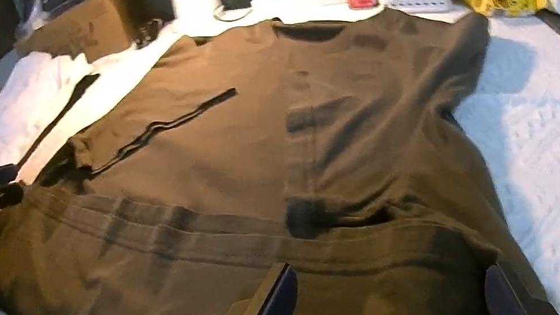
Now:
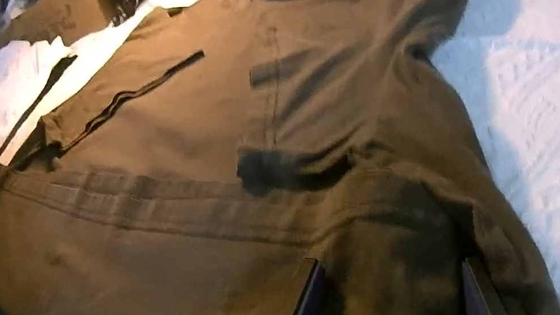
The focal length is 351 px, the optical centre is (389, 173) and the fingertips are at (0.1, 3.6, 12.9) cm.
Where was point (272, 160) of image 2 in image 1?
[317, 208]
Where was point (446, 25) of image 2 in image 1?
[468, 84]
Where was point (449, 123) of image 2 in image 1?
[474, 180]
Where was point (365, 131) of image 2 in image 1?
[399, 184]
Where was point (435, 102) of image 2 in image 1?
[461, 161]
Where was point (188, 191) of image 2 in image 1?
[230, 226]
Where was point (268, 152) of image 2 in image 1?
[313, 200]
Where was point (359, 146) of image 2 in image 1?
[396, 199]
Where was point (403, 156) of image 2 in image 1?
[435, 209]
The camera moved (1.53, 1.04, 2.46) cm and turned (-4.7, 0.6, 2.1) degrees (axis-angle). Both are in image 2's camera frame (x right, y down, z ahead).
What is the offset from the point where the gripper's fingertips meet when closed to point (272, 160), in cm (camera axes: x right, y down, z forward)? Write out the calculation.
In image 1: (317, 208)
Lens distortion: too large to triangulate
Depth by eye ≈ 16.6 cm
Right of the camera ≈ -5.8 cm
Down from the camera ≈ -0.7 cm
From the fingertips = (right, down, depth) - fingertips = (-5.8, -0.7, 16.6) - (0.1, 3.6, 12.9) = (-5.9, -4.3, 3.7) cm
Between the fingers? no
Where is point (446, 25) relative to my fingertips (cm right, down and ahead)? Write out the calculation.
In image 1: (468, 84)
Lens distortion: too large to triangulate
Depth by eye ≈ 22.7 cm
Right of the camera ≈ 3.9 cm
Down from the camera ≈ -10.3 cm
From the fingertips = (right, down, depth) - fingertips = (3.9, -10.3, 22.7) - (0.1, 3.6, 12.9) = (3.8, -13.9, 9.8) cm
Between the fingers? no
